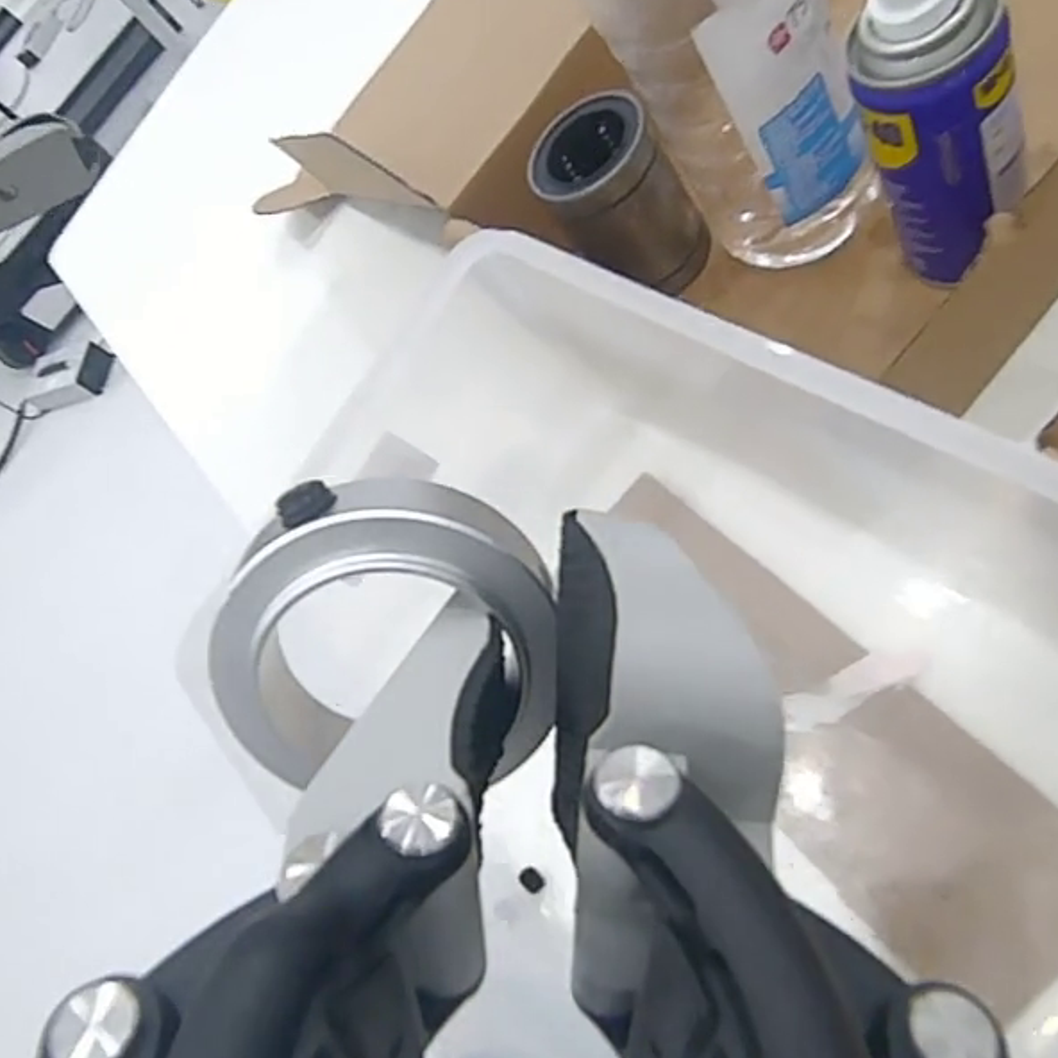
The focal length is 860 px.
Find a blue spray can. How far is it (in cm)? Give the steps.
Location: (930, 54)
Edges: (862, 116), (1018, 95)
Size in the image = √((1018 − 862)² + (116 − 95)²) = 157 px
True size ≈ 4.3 cm
Distance = focal length × true size ÷ size in the image = 860 × 4.3 ÷ 157 = 23.6 cm
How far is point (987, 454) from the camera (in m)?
0.18
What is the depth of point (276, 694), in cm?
12.5
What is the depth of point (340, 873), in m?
0.08
